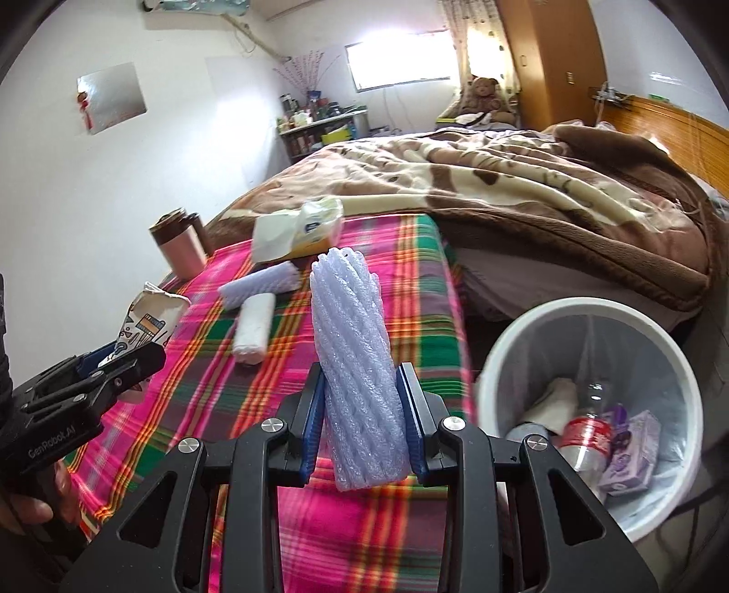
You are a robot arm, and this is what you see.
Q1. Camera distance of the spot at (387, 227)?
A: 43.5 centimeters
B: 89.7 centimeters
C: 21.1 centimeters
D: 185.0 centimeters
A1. A

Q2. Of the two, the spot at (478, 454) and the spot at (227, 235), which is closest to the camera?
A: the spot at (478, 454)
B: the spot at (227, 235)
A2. A

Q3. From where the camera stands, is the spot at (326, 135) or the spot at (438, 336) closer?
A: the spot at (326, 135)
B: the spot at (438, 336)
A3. B

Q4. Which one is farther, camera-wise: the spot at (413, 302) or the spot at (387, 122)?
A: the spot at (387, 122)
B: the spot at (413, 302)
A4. A

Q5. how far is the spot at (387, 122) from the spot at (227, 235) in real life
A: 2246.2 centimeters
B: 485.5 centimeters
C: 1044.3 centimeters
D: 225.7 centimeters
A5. D

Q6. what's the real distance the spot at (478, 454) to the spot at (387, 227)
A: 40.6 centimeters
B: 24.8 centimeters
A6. A

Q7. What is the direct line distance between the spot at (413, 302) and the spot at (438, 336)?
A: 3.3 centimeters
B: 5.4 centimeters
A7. B

